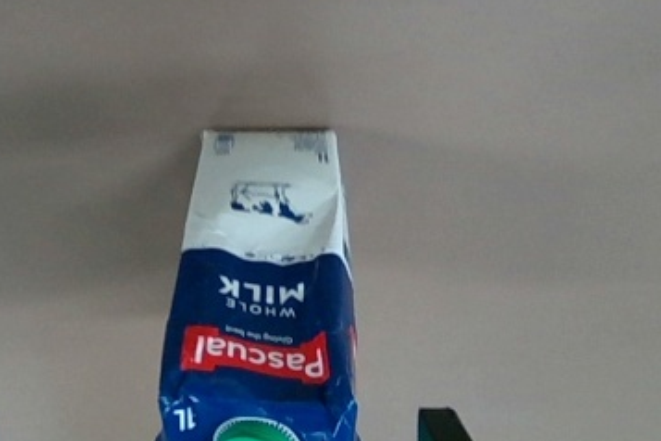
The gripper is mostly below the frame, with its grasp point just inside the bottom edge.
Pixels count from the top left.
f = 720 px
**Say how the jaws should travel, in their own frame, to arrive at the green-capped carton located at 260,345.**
right 0.6 inches, down 0.8 inches, forward 4.0 inches

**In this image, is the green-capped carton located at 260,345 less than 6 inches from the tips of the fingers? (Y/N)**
Y

